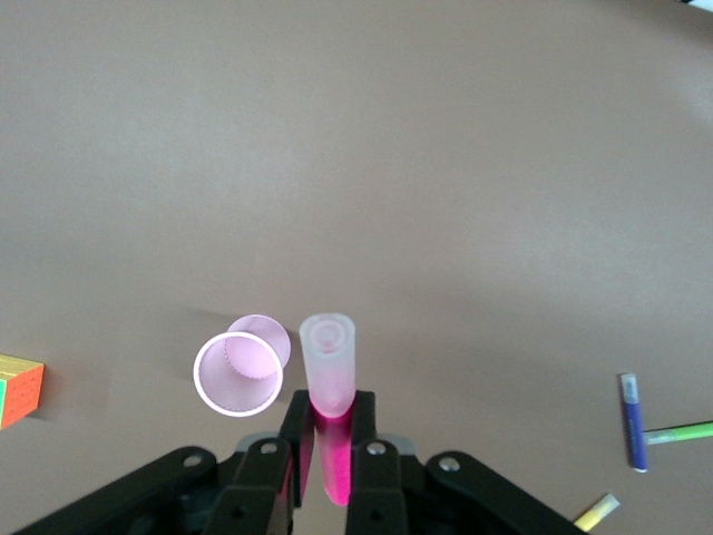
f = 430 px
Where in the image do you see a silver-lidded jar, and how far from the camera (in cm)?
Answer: I don't see any silver-lidded jar in this image.
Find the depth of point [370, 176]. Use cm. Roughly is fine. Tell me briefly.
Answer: Roughly 51 cm from the viewpoint.
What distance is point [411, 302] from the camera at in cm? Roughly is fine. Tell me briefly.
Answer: 53 cm.
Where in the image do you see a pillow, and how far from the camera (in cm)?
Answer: There isn't a pillow in this view.
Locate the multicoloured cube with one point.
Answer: [17, 390]
